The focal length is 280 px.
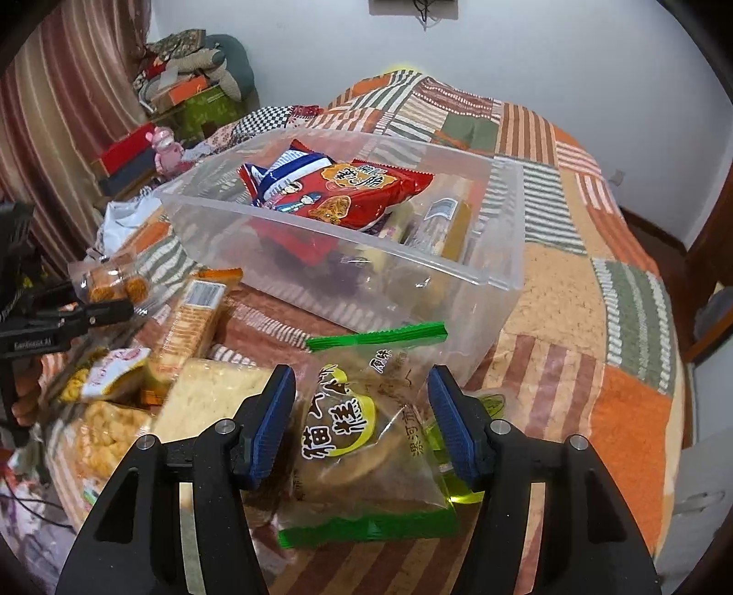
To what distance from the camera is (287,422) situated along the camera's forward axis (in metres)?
0.09

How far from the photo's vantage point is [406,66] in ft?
3.27

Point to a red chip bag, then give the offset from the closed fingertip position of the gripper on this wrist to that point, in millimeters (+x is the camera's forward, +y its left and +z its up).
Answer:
(367, 192), offset (49, -5, 110)

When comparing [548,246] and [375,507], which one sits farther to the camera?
[548,246]

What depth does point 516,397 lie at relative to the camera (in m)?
0.14

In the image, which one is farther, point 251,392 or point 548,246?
point 548,246

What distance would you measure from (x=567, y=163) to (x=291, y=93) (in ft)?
4.96

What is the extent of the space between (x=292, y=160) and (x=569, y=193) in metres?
0.39

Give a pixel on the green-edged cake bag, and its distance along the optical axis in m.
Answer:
(367, 435), 0.081 m

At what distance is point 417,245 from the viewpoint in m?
0.17

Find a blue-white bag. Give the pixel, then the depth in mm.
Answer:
(293, 170), 214 mm

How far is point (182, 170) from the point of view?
769 millimetres

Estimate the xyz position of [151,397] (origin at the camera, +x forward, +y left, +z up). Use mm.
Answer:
(136, 130, -59)

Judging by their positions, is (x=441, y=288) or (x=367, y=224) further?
(x=367, y=224)

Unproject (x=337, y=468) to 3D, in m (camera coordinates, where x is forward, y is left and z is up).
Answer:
(0.075, 0.006, -0.049)

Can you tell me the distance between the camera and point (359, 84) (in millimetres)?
600

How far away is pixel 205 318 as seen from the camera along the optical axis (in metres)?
0.15

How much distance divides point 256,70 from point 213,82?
0.870ft

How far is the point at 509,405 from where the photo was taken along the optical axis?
13.7 centimetres

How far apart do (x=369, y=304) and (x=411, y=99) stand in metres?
0.51
